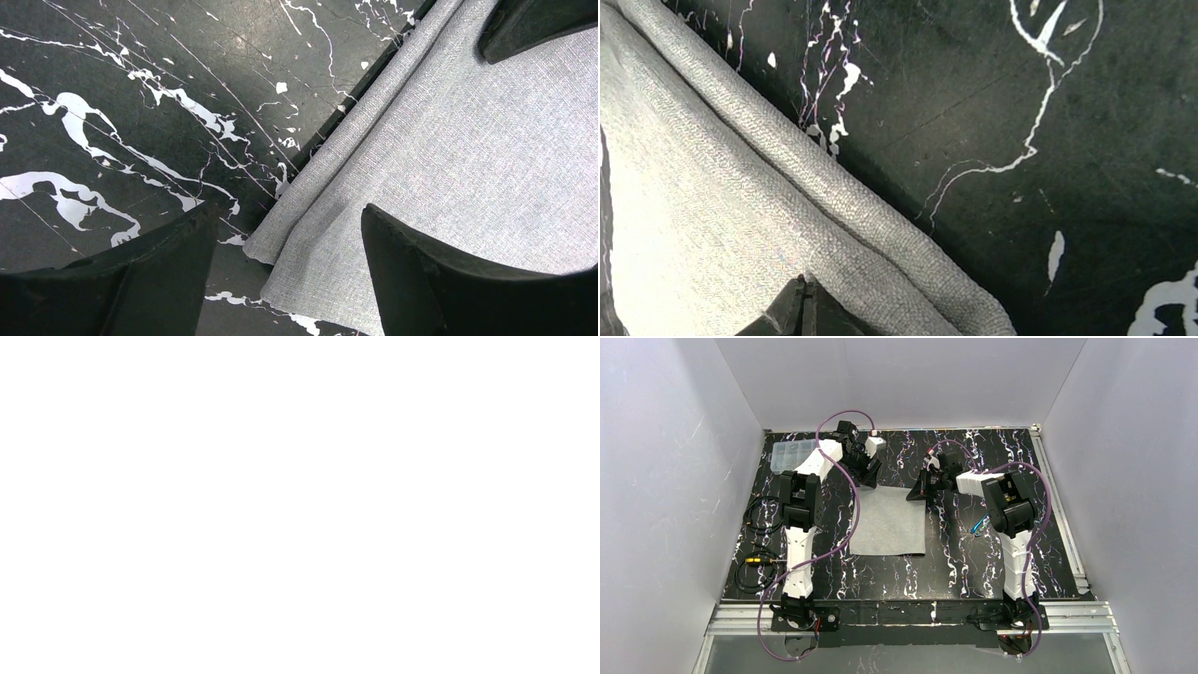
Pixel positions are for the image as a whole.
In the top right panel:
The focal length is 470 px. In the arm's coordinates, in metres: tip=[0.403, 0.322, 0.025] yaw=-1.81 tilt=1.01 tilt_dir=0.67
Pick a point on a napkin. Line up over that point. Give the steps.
Napkin: at (696, 207)
Going straight down, the gripper lands at: (824, 280)
Error right in the image ≈ -0.080 m
Error up in the image ≈ 0.008 m
Image right, in the arm's axes = (cos(yaw), sin(yaw)) = (cos(-1.81), sin(-1.81)) = (-0.237, -0.972)
Image up, in the arm's axes = (-sin(yaw), cos(yaw)) = (0.972, -0.237)
Move = error right · image right + error up · image up = -0.080 · (-0.237, -0.972) + 0.008 · (0.972, -0.237) = (0.027, 0.076) m
New position = tip + move = (0.403, 0.322) + (0.027, 0.076) = (0.430, 0.398) m
Distance to move = √(0.027² + 0.076²) = 0.081 m
Lined up already (within 0.02 m)? 0.081 ≥ 0.02, so no
